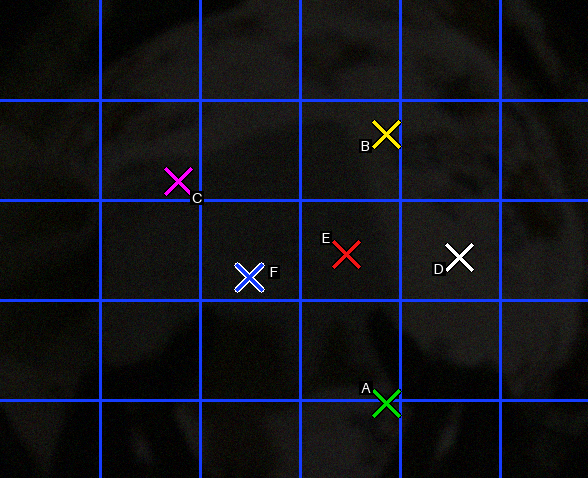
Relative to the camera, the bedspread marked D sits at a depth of 5 inches.
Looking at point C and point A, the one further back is point C.
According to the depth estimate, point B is 6 inches from the camera.
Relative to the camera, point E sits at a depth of 5 inches.
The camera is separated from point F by 6 inches.
